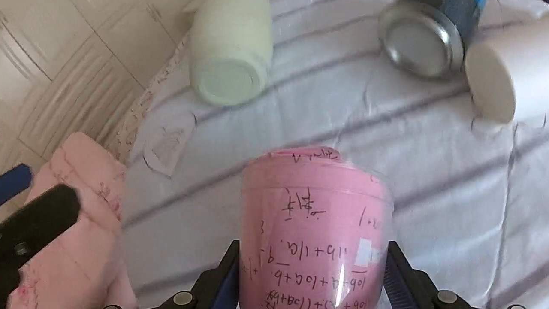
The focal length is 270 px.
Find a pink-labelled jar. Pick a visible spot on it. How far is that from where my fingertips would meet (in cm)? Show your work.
Where the fingertips would meet: at (315, 253), depth ≈ 12.9 cm
Pink-labelled jar: at (316, 220), depth ≈ 8.0 cm
Ahead = object depth - fingertip depth = 8.0 - 12.9 = -4.9 cm
Right of the fingertips ≈ 0.0 cm
Down from the fingertips ≈ -2.4 cm
Total distance = √(ahead² + right² + down²) = √((-4.9)² + 0.0² + (-2.4)²) = 5.5 cm
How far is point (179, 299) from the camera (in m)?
0.072
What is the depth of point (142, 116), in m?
1.048
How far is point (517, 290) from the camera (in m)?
0.093
